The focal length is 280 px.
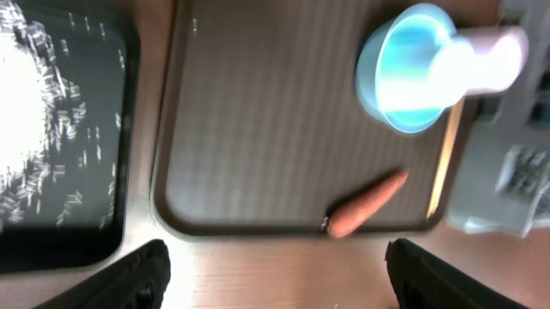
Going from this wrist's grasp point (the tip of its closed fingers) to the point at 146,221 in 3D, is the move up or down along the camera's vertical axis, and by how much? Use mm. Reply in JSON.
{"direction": "down", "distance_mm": 26}

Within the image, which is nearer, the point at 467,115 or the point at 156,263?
the point at 156,263

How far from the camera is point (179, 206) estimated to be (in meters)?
0.26

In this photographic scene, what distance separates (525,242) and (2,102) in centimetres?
84.1

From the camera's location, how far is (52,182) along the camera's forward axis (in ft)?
0.70

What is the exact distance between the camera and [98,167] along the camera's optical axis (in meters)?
0.22

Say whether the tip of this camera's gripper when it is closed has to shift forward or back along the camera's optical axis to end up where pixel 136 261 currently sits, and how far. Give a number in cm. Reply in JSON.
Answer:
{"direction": "back", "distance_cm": 2.0}

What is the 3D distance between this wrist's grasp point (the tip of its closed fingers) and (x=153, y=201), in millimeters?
183

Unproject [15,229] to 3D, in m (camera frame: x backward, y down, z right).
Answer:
(-0.209, 0.056, -0.198)

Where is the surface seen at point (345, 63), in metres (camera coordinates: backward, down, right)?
(-0.304, -0.099, 0.075)

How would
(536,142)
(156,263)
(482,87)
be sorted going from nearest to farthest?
1. (156,263)
2. (482,87)
3. (536,142)

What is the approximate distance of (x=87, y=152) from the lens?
0.22 metres

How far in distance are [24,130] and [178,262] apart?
16.5 cm

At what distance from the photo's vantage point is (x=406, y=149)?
14.54 inches

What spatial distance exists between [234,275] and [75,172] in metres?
0.18

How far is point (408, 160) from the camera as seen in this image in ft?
1.23

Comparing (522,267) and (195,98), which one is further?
(522,267)

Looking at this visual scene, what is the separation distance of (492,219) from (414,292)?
1.317 feet

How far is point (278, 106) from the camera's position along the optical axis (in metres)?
0.28

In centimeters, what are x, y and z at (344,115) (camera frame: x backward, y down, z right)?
(-31.6, -4.5, 7.6)

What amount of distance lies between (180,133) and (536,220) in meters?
0.46

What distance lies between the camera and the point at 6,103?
19.1 centimetres

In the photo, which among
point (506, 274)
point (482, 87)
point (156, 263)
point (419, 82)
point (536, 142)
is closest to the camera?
point (156, 263)

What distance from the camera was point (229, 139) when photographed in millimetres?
265

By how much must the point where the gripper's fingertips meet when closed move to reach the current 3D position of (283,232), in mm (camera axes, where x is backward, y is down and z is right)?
(-214, 52, 8)

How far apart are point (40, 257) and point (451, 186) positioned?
1.575ft
